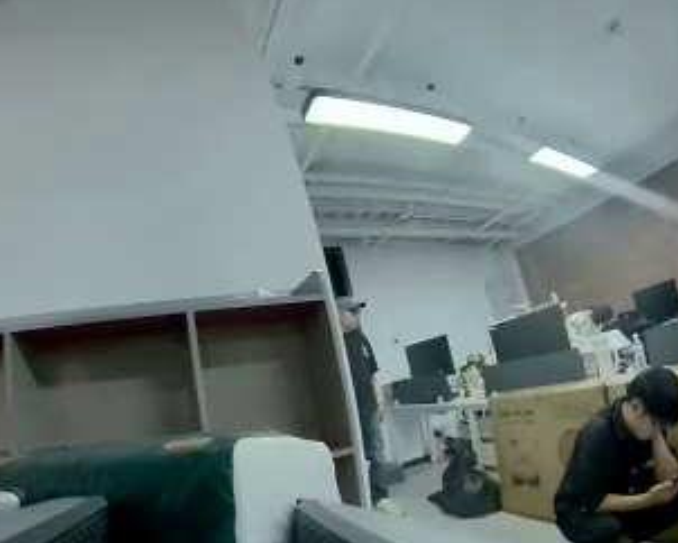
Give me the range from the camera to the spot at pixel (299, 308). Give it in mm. Roughly 647 millimeters.
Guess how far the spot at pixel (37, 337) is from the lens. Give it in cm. Somewhere near 39.8 centimeters.
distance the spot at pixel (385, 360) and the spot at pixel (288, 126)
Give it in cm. Somewhere around 264.8 centimeters.
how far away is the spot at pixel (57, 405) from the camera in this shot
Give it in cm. Maybe 42.6 centimeters.
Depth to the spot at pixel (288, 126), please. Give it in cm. That's 239.4 centimeters.
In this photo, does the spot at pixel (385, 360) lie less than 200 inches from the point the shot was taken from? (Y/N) Y.
